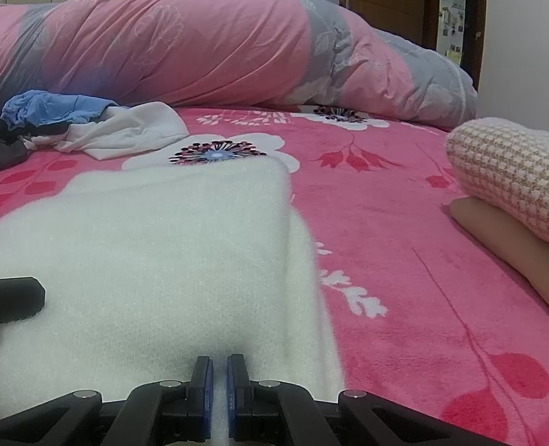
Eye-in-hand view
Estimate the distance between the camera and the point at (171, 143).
24 in
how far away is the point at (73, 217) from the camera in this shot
8 in
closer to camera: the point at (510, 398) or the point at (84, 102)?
the point at (510, 398)
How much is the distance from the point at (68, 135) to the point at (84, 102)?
3 in
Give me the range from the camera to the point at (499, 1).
59 in
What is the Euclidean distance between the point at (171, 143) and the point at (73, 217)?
17 in
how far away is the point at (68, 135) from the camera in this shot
22 in
